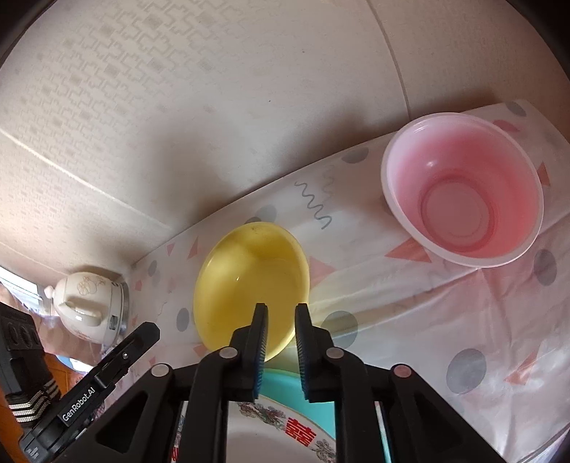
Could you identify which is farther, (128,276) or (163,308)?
(128,276)

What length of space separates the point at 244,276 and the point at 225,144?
14.9 centimetres

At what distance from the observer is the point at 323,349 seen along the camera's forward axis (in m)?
0.08

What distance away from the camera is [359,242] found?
0.574 feet

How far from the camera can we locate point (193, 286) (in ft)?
0.86

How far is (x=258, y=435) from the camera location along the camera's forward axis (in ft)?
0.39

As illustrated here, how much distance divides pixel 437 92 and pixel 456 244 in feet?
0.67

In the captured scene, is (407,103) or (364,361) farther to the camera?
(407,103)

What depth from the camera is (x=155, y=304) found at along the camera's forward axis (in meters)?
0.30

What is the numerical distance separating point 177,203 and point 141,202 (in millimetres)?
57

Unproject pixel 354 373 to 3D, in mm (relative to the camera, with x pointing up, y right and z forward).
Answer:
(-48, 24, 62)

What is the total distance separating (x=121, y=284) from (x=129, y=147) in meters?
0.35

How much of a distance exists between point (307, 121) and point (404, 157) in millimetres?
132

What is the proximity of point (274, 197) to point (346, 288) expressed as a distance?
0.13 m

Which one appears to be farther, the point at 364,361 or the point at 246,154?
the point at 246,154

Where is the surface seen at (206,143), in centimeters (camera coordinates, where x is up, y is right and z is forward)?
(10.2, -8.9, 22.9)

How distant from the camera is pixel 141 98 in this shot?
161 mm

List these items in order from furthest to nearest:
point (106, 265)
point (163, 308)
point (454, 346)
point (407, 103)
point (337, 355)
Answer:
point (106, 265) → point (163, 308) → point (407, 103) → point (454, 346) → point (337, 355)

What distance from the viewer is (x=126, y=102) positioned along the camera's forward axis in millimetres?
157

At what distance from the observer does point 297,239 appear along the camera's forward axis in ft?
0.69

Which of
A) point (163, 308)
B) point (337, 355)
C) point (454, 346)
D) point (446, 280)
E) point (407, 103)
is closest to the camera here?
point (337, 355)

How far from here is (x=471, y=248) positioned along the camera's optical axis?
122 mm

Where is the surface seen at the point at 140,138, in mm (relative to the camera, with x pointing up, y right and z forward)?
(109, -162, 199)
